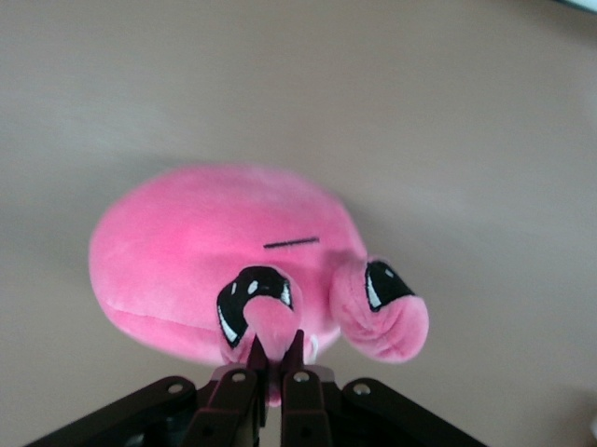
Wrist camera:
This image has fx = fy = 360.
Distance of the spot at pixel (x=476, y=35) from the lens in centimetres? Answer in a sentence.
I'd say 35.8 cm.

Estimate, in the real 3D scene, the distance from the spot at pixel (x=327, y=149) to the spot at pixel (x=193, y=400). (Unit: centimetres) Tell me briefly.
About 27.8 cm apart.

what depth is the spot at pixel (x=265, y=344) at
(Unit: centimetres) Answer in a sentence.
That's 14.2 cm.

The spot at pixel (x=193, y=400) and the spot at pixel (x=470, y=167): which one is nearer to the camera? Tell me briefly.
Closer: the spot at pixel (x=193, y=400)

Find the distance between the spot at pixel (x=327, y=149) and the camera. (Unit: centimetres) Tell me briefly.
Somewhere near 34.9 cm.

